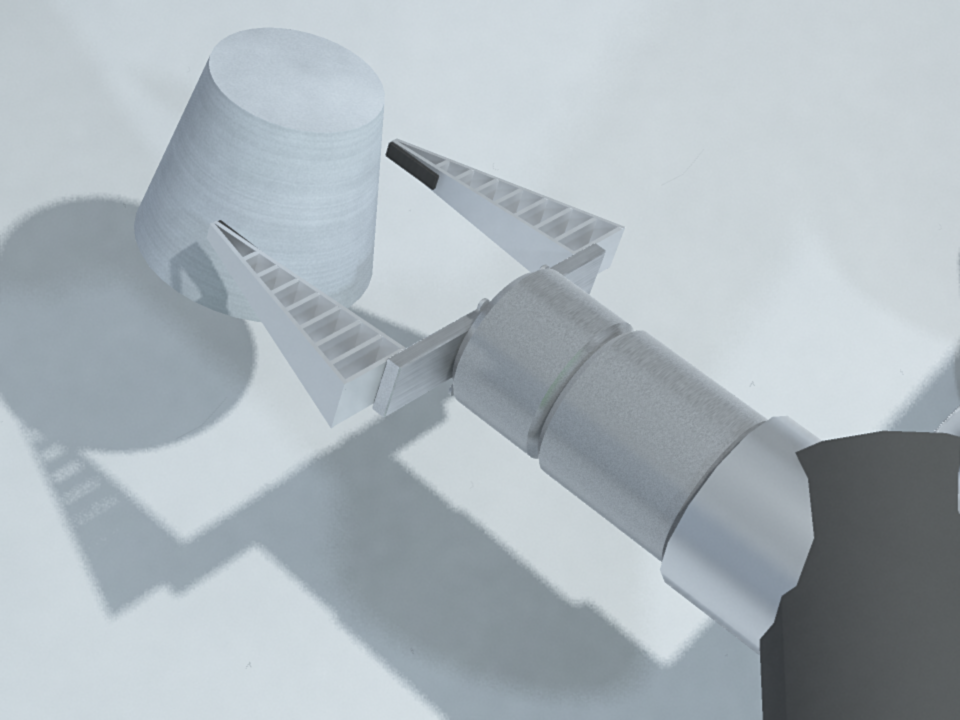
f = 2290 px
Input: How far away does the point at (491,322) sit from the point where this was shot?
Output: 0.765 meters.
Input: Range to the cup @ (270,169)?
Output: 0.794 meters.
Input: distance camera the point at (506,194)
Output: 0.855 meters.
